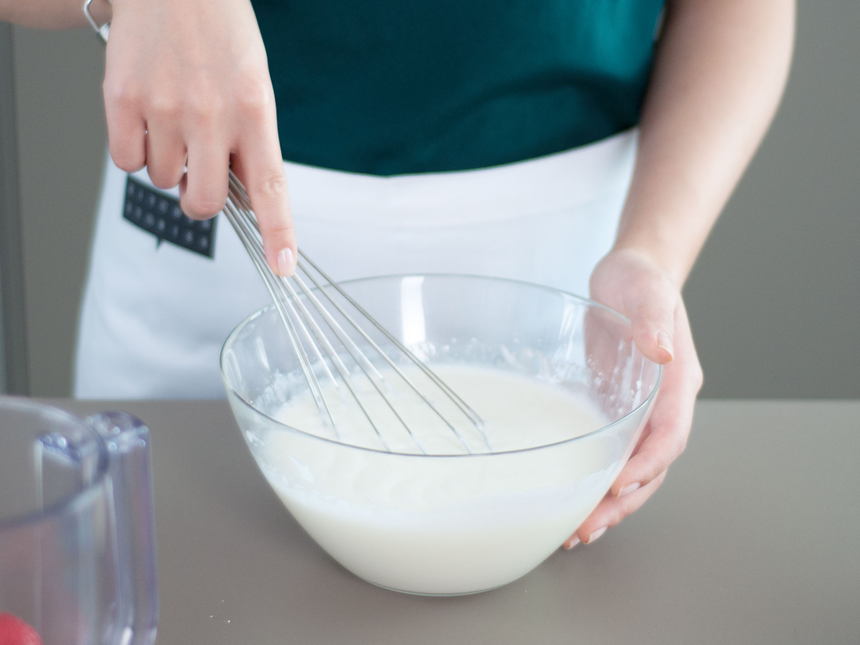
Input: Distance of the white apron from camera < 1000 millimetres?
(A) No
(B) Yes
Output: (B) Yes
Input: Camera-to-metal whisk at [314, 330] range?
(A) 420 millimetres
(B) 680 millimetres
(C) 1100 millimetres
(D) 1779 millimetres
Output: (B) 680 millimetres
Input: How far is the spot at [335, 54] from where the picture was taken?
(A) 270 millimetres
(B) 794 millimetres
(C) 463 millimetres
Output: (B) 794 millimetres
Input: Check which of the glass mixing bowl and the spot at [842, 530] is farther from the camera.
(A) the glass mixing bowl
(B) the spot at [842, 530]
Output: (B) the spot at [842, 530]
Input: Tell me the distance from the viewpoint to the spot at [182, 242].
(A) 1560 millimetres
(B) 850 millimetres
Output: (B) 850 millimetres
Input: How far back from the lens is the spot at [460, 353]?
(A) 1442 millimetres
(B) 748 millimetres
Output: (B) 748 millimetres
